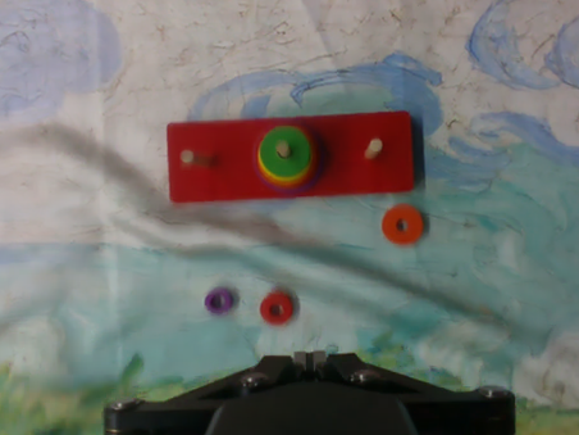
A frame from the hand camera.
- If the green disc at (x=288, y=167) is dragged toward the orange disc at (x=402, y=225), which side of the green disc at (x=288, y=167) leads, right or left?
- Right
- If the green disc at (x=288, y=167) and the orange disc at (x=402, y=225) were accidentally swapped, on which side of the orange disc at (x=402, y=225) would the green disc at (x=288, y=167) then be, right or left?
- Right
